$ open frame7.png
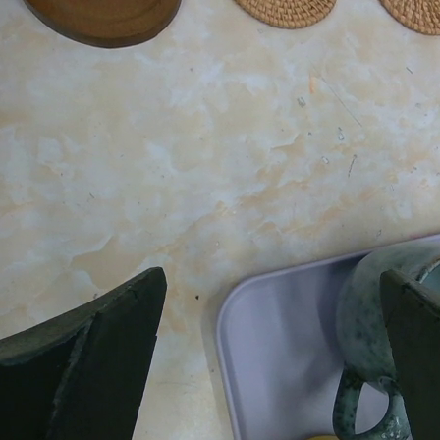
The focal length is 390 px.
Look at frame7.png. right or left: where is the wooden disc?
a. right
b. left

b. left

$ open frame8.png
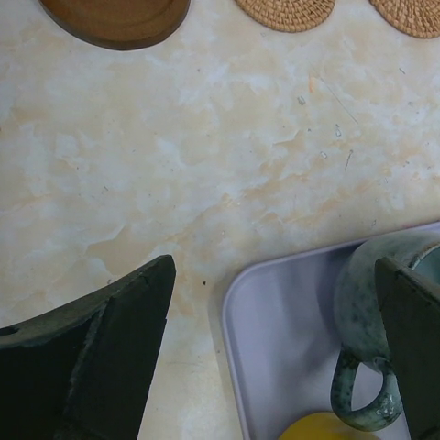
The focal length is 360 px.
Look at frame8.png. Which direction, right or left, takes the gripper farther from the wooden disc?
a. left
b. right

b. right

